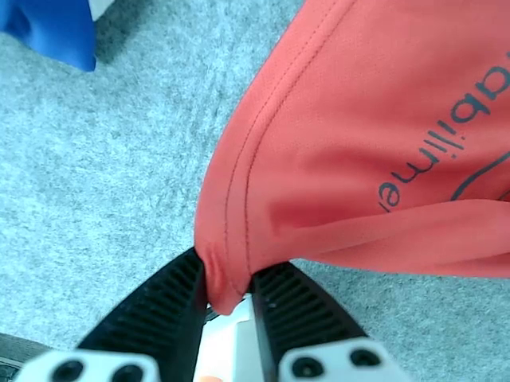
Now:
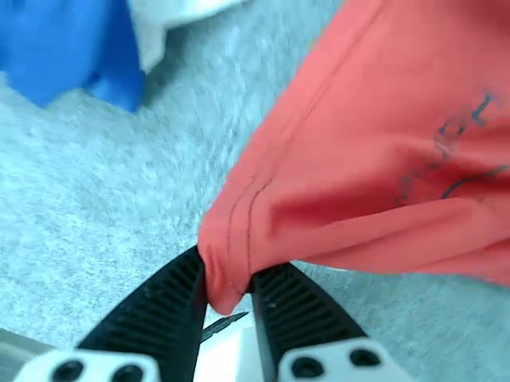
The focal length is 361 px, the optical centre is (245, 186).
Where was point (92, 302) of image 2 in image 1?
[67, 293]
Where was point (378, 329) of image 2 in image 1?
[388, 309]
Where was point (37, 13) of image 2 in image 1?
out of view
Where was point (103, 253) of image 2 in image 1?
[71, 240]
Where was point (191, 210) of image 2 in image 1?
[172, 188]
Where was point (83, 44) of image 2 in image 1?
out of view
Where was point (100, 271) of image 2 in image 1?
[71, 260]
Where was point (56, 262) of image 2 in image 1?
[19, 252]
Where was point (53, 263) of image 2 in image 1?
[15, 253]
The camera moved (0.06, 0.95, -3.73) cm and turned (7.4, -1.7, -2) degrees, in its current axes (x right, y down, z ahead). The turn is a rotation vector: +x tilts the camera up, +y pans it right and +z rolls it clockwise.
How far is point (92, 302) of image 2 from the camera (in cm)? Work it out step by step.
Same point in image 1: (67, 293)
Lens distortion: small
With the camera's turn undone = (67, 293) rotated by (-7.4, 1.7, 2) degrees = (68, 338)
Disparity in y = 338 - 302 = 36 px
Pixels from centre = 338 - 186 = 152 px
Depth = (focal length * move down - pixels from centre * move ahead) / disparity = (361 * 0.95 - 152 * (-3.73)) / 36 = (342.95 - (-566.96)) / 36 = 909.91 / 36 = 25.3 cm
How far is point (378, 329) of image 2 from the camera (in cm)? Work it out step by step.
Same point in image 1: (388, 309)
Lens distortion: small
With the camera's turn undone = (388, 309) rotated by (-7.4, 1.7, 2) degrees = (404, 371)
Disparity in y = 371 - 329 = 42 px
Pixels from centre = 371 - 186 = 185 px
Depth = (focal length * move down - pixels from centre * move ahead) / disparity = (361 * 0.95 - 185 * (-3.73)) / 42 = (342.95 - (-690.05)) / 42 = 1033 / 42 = 24.6 cm
